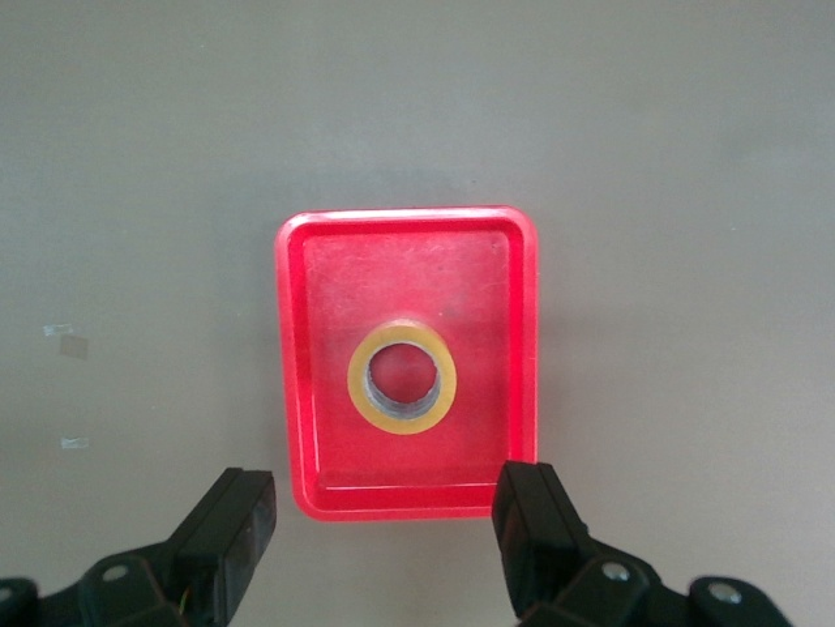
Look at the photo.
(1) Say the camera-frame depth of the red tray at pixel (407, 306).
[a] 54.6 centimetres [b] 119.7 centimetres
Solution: a
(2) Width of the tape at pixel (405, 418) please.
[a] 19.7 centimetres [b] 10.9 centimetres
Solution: b
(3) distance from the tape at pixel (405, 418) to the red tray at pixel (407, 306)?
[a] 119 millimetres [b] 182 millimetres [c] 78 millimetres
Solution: a
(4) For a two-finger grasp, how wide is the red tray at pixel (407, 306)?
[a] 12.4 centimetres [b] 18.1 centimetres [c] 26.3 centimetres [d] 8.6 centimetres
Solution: c
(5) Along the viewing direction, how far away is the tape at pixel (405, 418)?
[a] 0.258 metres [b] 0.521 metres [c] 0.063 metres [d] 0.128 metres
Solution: b
